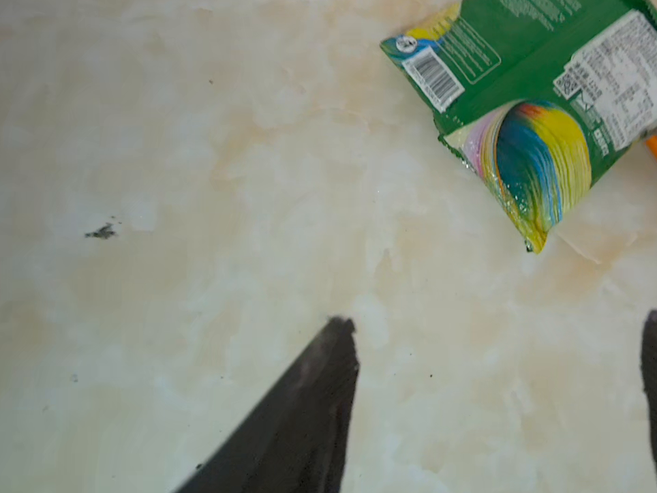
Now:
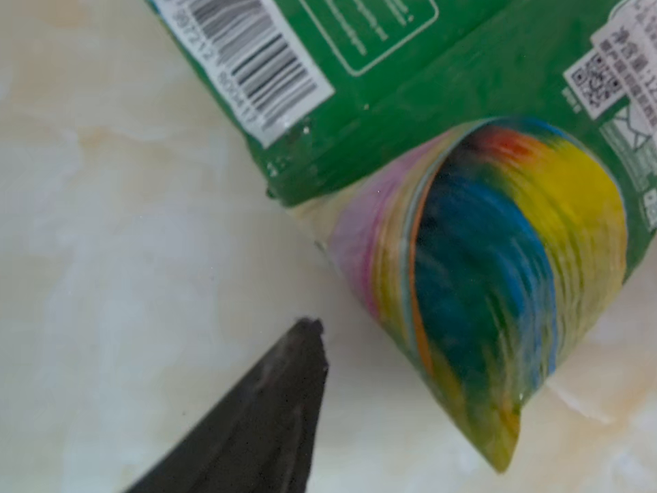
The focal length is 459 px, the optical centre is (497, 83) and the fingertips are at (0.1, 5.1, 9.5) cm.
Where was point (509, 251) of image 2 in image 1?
[533, 150]
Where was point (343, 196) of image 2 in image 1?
[468, 128]
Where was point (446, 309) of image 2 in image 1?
[509, 171]
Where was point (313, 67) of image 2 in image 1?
[457, 81]
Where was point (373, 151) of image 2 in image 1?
[479, 111]
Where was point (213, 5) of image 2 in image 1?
[422, 64]
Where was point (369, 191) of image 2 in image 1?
[478, 126]
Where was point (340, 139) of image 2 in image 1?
[467, 107]
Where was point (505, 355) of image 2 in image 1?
[535, 193]
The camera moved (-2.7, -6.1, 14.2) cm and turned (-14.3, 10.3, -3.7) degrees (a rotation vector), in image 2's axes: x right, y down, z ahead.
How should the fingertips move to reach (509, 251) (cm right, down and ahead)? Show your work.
In image 1: (533, 150)
Lens distortion: small
Corrected for the turn = (533, 150) rotated by (14.3, -10.3, 3.7) degrees = (449, 34)
Parallax in y = 34 - 251 = -217 px
Pixels from centre = 34 - 83 = -49 px
Depth = (focal length × move down - pixels from centre × move ahead) / parallax = (459 × (-6.1) - (-49) × 14.2) / (-217) = (-2799.9 - (-695.8)) / (-217) = -2104.1 / (-217) = 9.7 cm
Right of the camera ≈ 0.2 cm
Down from the camera ≈ 3.3 cm
From the fingertips = (right, down, depth) - fingertips = (0.2, 3.3, 9.7) - (0.1, 5.1, 9.5) = (0.1, -1.8, 0.2) cm
Would the fingertips close on that exact spot? maybe
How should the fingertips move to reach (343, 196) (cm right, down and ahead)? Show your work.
In image 1: (468, 128)
Lens distortion: small
Corrected for the turn = (468, 128) rotated by (14.3, -10.3, 3.7) degrees = (383, 7)
Parallax in y = 7 - 196 = -189 px
Pixels from centre = 7 - 83 = -76 px
Depth = (focal length × move down - pixels from centre × move ahead) / parallax = (459 × (-6.1) - (-76) × 14.2) / (-189) = (-2799.9 - (-1079.2)) / (-189) = -1720.7 / (-189) = 9.1 cm
Right of the camera = (x - centre x) × depth / focal length = (343 - 497) × 9.1 / 459 = -3.1 cm
Down from the camera = (y - centre y) × depth / focal length = (196 - 83) × 9.1 / 459 = 2.2 cm
From the fingertips = (right, down, depth) - fingertips = (-3.1, 2.2, 9.1) - (0.1, 5.1, 9.5) = (-3.2, -2.9, -0.4) cm
Would the fingertips close on that exact spot? no
